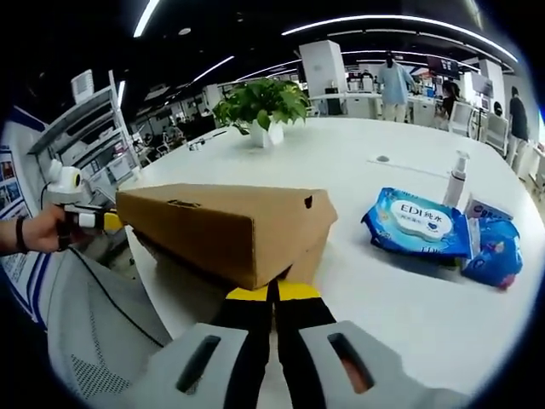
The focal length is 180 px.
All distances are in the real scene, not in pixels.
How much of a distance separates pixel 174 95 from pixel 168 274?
6.441 metres

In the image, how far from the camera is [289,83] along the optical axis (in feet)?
1.927

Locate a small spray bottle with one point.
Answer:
[456, 179]

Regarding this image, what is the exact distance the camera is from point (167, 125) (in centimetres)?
478.7

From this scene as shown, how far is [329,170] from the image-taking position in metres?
0.439

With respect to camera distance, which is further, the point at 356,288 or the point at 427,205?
the point at 427,205

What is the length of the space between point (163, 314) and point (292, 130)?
894mm

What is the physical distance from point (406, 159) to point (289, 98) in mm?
438

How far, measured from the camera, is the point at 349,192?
1.151ft

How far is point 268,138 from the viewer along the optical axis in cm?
69.7

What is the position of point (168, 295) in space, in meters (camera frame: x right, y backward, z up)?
(-0.173, -0.229, -0.154)

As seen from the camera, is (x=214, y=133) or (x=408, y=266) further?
(x=214, y=133)

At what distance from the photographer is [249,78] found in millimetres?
5155

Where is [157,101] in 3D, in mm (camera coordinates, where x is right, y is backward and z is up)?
(-3760, -4297, 3250)

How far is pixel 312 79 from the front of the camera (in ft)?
14.421

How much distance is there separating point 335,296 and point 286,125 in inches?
38.98

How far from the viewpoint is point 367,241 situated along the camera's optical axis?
0.240m

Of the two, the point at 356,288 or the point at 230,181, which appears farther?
the point at 230,181
